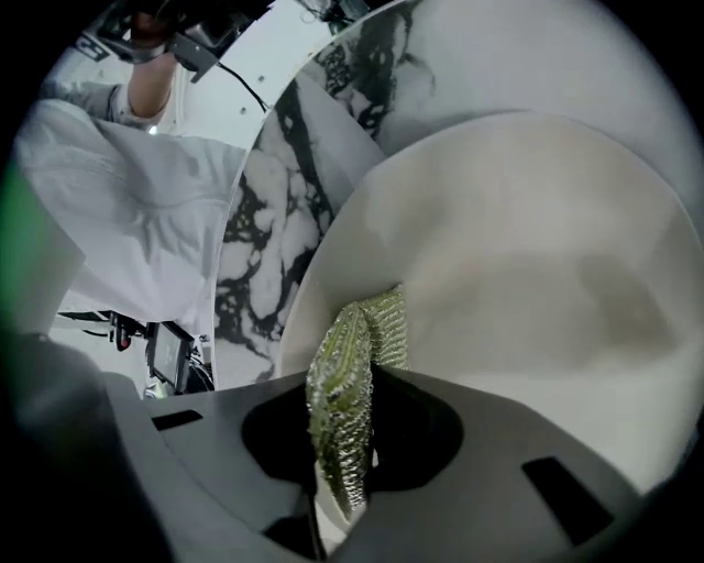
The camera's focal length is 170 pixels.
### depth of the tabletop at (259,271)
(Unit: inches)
3.4 in

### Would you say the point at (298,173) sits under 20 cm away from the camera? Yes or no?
yes

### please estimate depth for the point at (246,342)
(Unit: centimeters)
8.6 cm

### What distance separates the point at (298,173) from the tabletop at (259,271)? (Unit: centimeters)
6.3 cm

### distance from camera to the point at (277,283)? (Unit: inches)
3.8 in

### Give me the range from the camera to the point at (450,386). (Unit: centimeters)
6.8 cm

